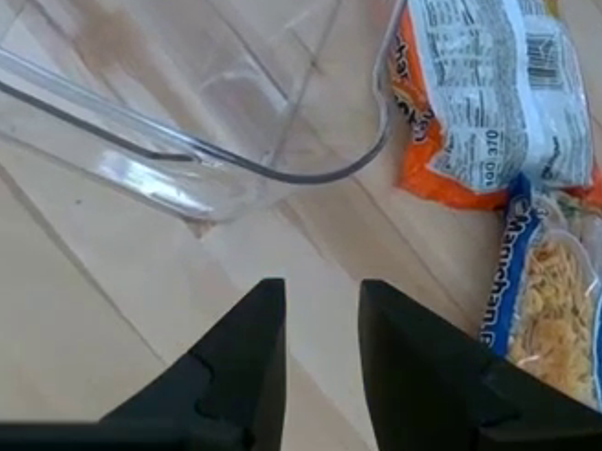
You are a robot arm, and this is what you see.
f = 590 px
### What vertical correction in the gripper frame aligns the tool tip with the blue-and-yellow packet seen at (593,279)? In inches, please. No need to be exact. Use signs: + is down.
3

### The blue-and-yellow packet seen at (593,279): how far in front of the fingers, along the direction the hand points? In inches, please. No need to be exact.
5

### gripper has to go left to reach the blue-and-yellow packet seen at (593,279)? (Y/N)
N

